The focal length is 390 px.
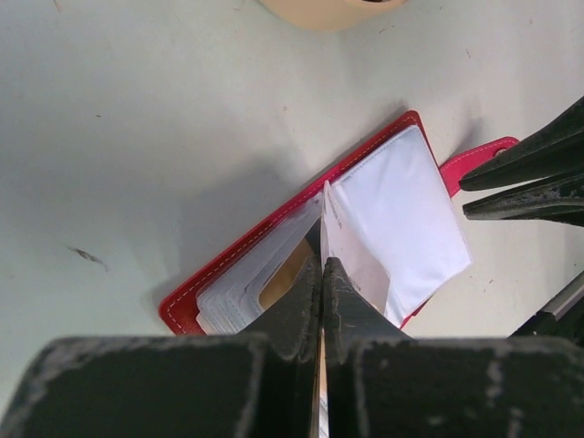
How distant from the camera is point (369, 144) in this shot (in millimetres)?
195

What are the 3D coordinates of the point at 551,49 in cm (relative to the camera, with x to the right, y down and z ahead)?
(19.3, -12.6, 27.3)

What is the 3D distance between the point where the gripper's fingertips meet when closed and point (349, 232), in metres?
0.041

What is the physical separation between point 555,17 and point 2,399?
38.0 cm

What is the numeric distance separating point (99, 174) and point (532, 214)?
0.153 meters

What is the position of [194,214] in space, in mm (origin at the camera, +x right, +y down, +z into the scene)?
(-38, -2, 158)

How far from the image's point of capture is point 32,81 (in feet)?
0.423

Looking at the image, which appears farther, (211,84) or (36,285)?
(211,84)

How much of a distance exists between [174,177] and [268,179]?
0.039m

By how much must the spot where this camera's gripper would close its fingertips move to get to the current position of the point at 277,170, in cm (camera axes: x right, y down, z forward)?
(-1.8, -4.0, 2.5)

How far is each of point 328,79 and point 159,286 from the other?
116 millimetres

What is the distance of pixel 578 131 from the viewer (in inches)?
4.23

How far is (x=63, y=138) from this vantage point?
0.134 metres

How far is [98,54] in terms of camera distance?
13.6cm

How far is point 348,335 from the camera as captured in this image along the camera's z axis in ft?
0.252

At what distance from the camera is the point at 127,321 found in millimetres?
150

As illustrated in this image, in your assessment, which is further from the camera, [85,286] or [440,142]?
[440,142]

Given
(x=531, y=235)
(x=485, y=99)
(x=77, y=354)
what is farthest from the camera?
(x=531, y=235)

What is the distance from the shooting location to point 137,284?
0.494 feet

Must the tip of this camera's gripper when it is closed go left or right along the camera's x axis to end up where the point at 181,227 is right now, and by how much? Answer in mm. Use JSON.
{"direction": "left", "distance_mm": 55}

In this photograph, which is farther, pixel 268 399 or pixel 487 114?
pixel 487 114

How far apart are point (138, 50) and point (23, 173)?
5.5cm

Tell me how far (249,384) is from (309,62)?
0.167m

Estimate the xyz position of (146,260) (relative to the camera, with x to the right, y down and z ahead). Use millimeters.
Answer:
(-54, 15, 151)

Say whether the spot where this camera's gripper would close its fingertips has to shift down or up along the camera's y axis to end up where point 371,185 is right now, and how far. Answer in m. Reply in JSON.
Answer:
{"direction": "up", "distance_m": 0.035}

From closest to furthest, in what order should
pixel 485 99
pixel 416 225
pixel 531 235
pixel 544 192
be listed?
pixel 544 192 < pixel 416 225 < pixel 485 99 < pixel 531 235

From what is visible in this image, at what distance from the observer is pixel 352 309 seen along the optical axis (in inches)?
3.65
